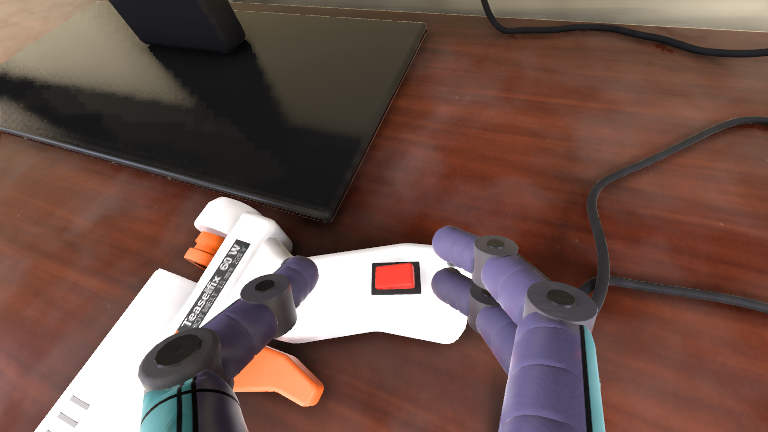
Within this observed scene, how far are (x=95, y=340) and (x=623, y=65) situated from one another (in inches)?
15.80

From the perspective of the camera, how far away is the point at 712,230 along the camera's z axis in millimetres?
159

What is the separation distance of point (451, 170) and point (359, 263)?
0.098 m

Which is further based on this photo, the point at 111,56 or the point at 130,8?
the point at 111,56

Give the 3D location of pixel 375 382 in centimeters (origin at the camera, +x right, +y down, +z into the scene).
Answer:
(-0.4, 7.9, 14.2)

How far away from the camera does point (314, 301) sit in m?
0.133

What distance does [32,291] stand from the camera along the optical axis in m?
0.191

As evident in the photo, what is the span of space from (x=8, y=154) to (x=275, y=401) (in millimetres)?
343

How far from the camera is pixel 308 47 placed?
0.278 meters

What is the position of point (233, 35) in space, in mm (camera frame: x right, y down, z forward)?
(-143, -171, 283)

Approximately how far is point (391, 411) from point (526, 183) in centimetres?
14.9

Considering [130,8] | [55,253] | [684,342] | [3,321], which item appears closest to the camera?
[684,342]

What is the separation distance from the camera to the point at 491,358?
0.463 feet

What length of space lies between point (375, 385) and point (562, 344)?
117 millimetres

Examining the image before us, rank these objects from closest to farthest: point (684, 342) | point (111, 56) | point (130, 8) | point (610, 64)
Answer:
point (684, 342) < point (610, 64) < point (130, 8) < point (111, 56)

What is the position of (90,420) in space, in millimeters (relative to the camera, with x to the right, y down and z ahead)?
(-113, 79, 115)

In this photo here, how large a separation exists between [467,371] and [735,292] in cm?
13.4

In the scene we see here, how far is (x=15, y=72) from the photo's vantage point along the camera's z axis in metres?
0.323

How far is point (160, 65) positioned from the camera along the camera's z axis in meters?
0.294

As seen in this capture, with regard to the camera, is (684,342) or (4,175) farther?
(4,175)

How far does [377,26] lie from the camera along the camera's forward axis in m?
0.283

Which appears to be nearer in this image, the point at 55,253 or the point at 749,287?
the point at 749,287

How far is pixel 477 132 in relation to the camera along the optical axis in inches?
8.45
